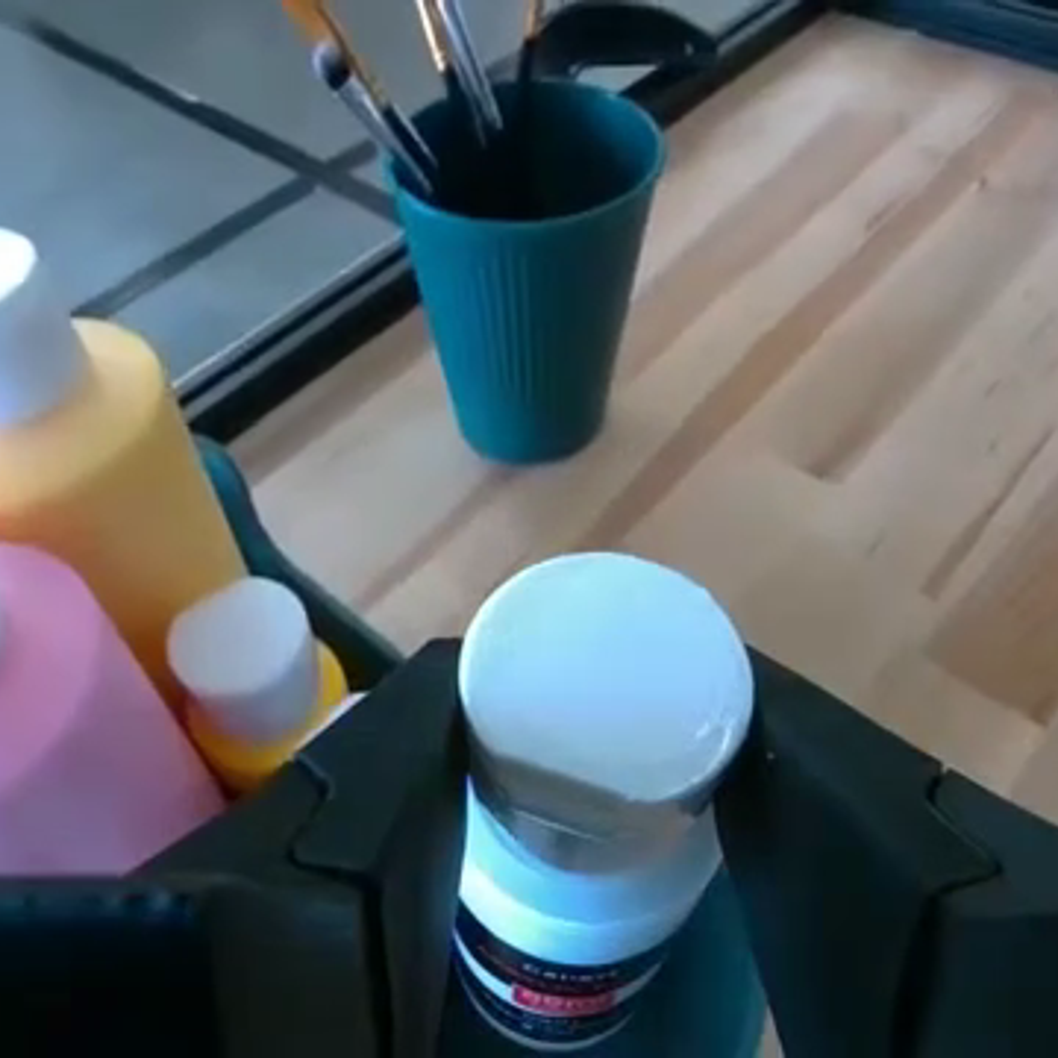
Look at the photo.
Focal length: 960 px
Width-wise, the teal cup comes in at 2.8 inches.
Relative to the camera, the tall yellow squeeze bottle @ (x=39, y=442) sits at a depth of 6.2 inches.
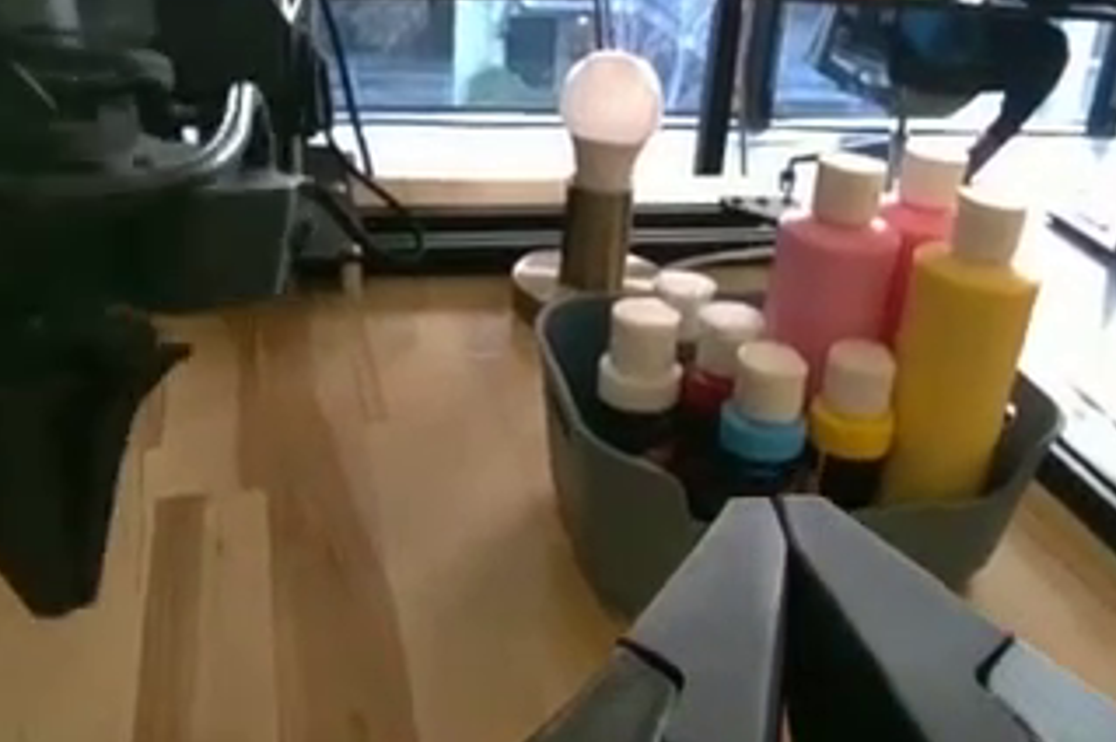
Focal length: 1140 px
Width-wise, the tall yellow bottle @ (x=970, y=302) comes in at 1.9 inches.
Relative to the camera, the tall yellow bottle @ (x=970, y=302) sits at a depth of 16.8 inches.
